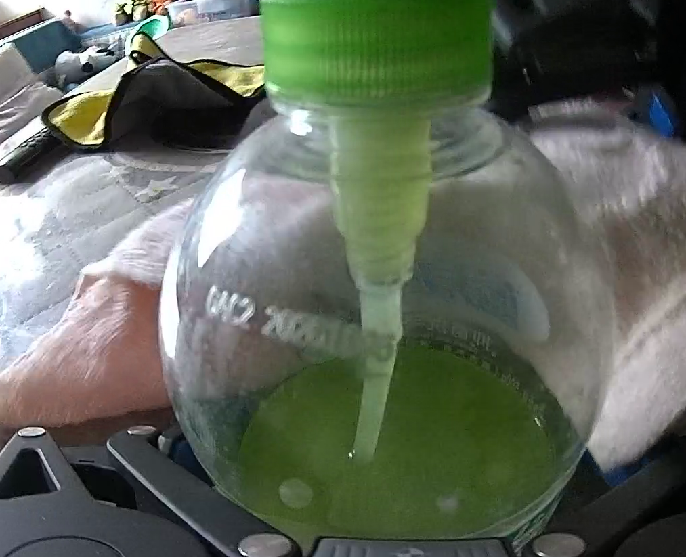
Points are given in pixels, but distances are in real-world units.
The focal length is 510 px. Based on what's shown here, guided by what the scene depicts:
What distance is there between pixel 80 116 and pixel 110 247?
0.833ft

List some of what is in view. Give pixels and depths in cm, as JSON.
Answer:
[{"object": "quilted table", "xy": [5, 237], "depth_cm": 29.5}]

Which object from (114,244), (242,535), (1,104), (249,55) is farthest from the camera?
(1,104)

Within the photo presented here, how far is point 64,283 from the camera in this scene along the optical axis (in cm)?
24.1

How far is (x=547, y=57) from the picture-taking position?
107 millimetres

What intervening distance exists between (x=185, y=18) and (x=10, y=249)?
2.402 metres

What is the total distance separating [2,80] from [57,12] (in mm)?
1036

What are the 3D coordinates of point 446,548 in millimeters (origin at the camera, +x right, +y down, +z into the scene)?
(13, 37, 60)

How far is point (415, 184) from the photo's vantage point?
7.7 centimetres

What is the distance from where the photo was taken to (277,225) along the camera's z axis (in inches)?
3.28

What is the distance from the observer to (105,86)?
608 millimetres

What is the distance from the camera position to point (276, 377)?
84 millimetres

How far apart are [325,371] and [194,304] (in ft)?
0.092

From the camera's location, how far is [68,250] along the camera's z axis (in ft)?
0.883

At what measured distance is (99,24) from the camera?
8.103 feet

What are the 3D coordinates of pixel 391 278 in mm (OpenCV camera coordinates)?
(8, 0, 78)

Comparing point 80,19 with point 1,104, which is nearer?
point 1,104
